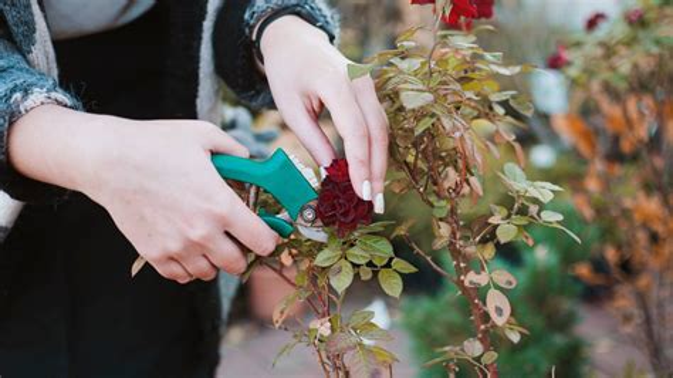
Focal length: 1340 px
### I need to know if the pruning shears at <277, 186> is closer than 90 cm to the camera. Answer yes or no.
no

